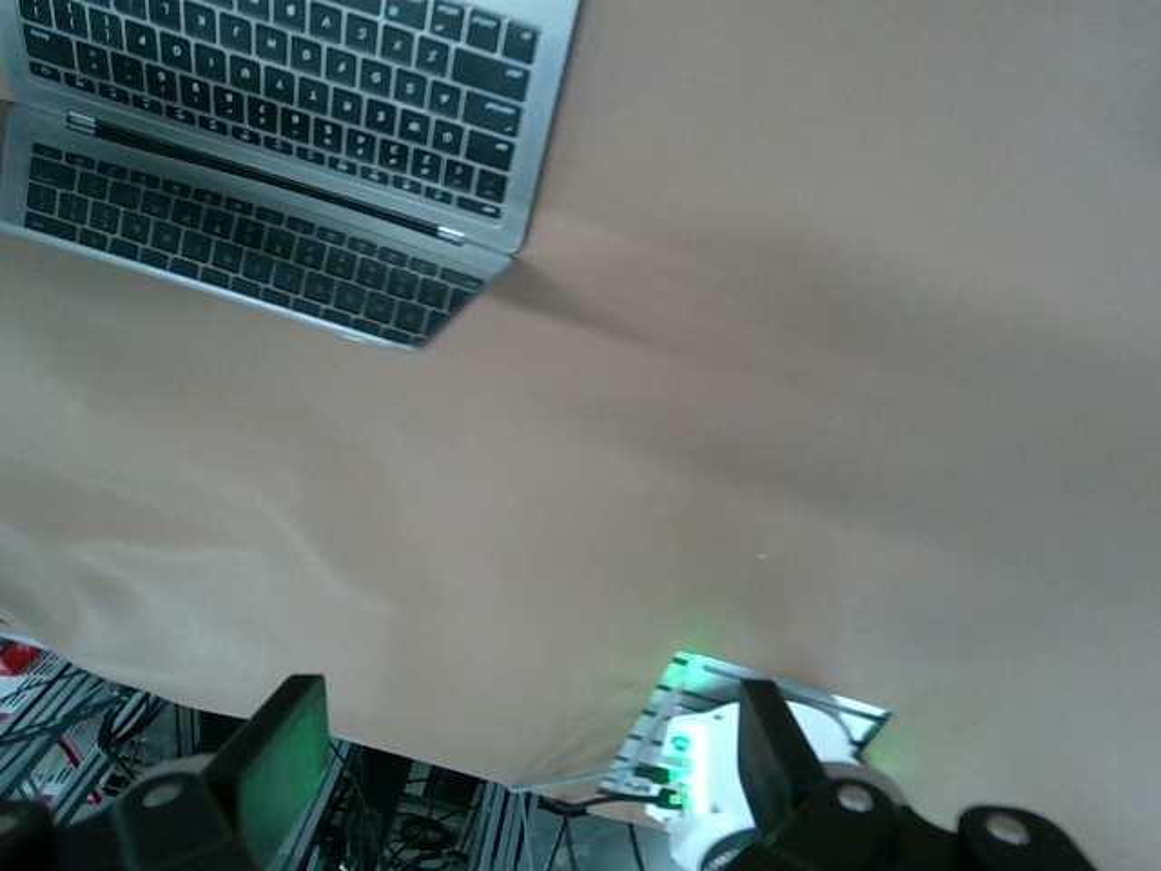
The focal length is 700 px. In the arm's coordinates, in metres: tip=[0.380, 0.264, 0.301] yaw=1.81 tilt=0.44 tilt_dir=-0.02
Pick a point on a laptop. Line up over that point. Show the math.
Laptop: at (316, 162)
Going straight down, the gripper lands at: (621, 276)
Error right in the picture ≈ -0.178 m
Error up in the picture ≈ 0.065 m
Picture right, in the arm's axes = (cos(yaw), sin(yaw)) = (cos(1.81), sin(1.81)) = (-0.237, 0.972)
Picture up, in the arm's axes = (-sin(yaw), cos(yaw)) = (-0.972, -0.237)
Move = error right * picture right + error up * picture up = -0.178 * (-0.237, 0.972) + 0.065 * (-0.972, -0.237) = (-0.021, -0.188) m
New position = tip + move = (0.380, 0.264) + (-0.021, -0.188) = (0.359, 0.076) m
Distance to move = sqrt((-0.021)^2 + (-0.188)^2) = 0.189 m
Lined up to begin with (within 0.02 m)? 0.189 >= 0.02, so no
